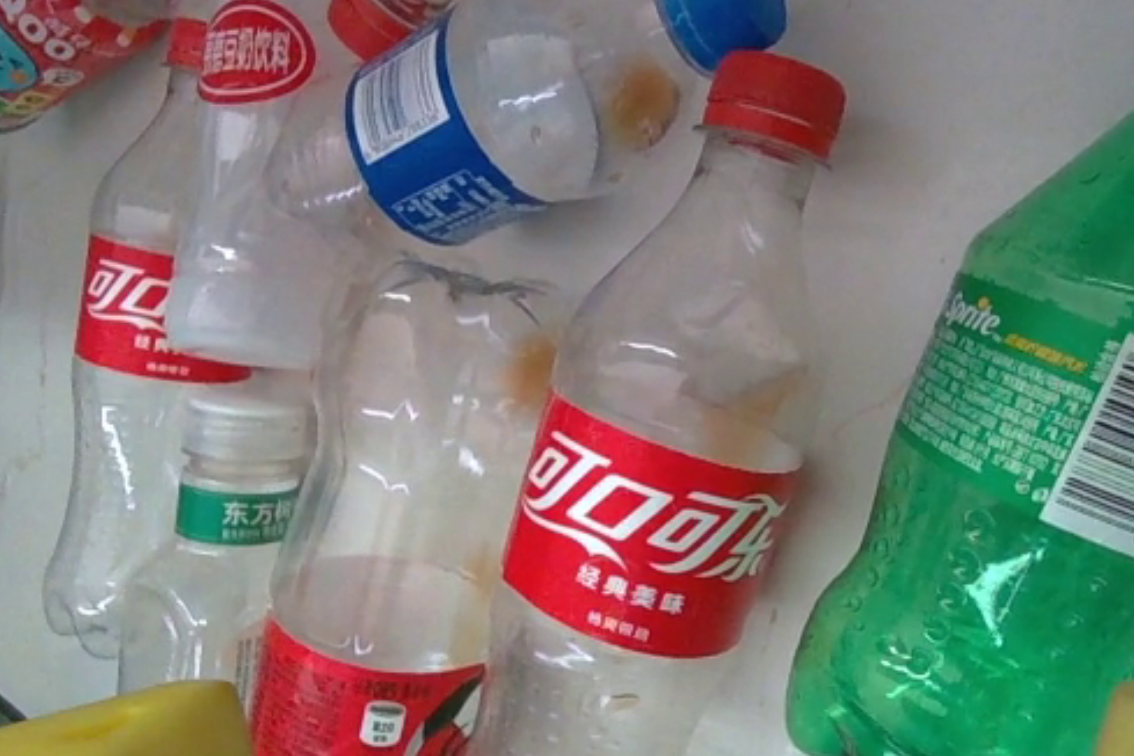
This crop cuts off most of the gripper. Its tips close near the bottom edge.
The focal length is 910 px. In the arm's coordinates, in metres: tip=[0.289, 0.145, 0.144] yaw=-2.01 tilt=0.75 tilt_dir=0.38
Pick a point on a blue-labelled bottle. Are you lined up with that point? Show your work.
Blue-labelled bottle: pixel (527, 80)
Where the gripper would land if lowered straight down: (920, 608)
Gap right in the image ≈ -0.098 m
Gap up in the image ≈ 0.114 m
Image right, in the arm's axes = (cos(yaw), sin(yaw)) = (cos(-2.01), sin(-2.01)) = (-0.425, -0.905)
Image up, in the arm's axes = (-sin(yaw), cos(yaw)) = (0.905, -0.425)
Move = gap right × image right + gap up × image up = -0.098 × (-0.425, -0.905) + 0.114 × (0.905, -0.425) = (0.145, 0.040) m
Goal = tip + move = (0.289, 0.145) + (0.145, 0.040) = (0.434, 0.185) m
Length of the move = √(0.145² + 0.040²) = 0.150 m
Lined up (within 0.02 m)? 0.150 ≥ 0.02, so no
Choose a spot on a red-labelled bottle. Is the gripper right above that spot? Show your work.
Red-labelled bottle: pixel (643, 543)
Where the gripper would land if lowered straight down: (920, 608)
Gap right in the image ≈ -0.059 m
Gap up in the image ≈ 0.006 m
Image right, in the arm's axes = (cos(yaw), sin(yaw)) = (cos(-2.01), sin(-2.01)) = (-0.425, -0.905)
Image up, in the arm's axes = (-sin(yaw), cos(yaw)) = (0.905, -0.425)
Move = gap right × image right + gap up × image up = -0.059 × (-0.425, -0.905) + 0.006 × (0.905, -0.425) = (0.031, 0.051) m
Goal = tip + move = (0.289, 0.145) + (0.031, 0.051) = (0.320, 0.196) m
Length of the move = √(0.031² + 0.051²) = 0.060 m
Lined up (within 0.02 m)? 0.060 ≥ 0.02, so no
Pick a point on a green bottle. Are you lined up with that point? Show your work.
Green bottle: pixel (1084, 427)
Where the gripper would land if lowered straight down: (920, 608)
Gap right in the image ≈ 0.026 m
Gap up in the image ≈ 0.031 m
Image right, in the arm's axes = (cos(yaw), sin(yaw)) = (cos(-2.01), sin(-2.01)) = (-0.425, -0.905)
Image up, in the arm's axes = (-sin(yaw), cos(yaw)) = (0.905, -0.425)
Move = gap right × image right + gap up × image up = 0.026 × (-0.425, -0.905) + 0.031 × (0.905, -0.425) = (0.017, -0.037) m
Goal = tip + move = (0.289, 0.145) + (0.017, -0.037) = (0.306, 0.108) m
Length of the move = √(0.017² + (-0.037)²) = 0.041 m
Lined up (within 0.02 m)? 0.041 ≥ 0.02, so no
